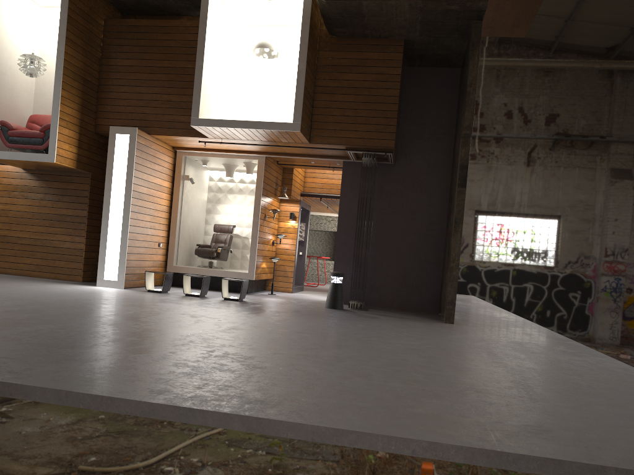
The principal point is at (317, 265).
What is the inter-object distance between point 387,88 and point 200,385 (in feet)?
26.1

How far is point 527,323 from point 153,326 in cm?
758

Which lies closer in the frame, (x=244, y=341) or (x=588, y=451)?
(x=588, y=451)

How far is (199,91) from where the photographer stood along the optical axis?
384 inches

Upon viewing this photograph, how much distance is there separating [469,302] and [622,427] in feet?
44.1

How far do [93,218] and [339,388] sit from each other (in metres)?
9.02

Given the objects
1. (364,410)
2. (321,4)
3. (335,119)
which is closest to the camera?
(364,410)

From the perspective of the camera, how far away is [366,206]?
10539 mm

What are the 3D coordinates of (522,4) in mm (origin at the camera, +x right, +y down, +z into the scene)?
(4985, -6324, 13280)

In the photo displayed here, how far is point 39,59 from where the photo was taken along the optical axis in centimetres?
1028

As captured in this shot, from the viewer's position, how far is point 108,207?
10503mm

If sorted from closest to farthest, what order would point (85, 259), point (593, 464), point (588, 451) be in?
point (593, 464) → point (588, 451) → point (85, 259)

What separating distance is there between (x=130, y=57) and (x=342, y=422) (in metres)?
10.1

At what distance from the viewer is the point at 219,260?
1372 centimetres

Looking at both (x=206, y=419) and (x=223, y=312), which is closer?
(x=206, y=419)

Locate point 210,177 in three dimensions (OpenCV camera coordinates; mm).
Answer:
(-2662, -2185, 13747)

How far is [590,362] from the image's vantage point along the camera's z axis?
20.7 feet

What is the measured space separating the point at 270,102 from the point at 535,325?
6.91 metres

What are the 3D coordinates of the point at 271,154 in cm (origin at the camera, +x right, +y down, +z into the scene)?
(-96, -234, 1161)

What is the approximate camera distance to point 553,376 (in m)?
5.12

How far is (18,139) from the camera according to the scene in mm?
10242

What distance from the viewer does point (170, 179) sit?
12.0 m

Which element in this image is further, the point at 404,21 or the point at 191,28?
the point at 191,28
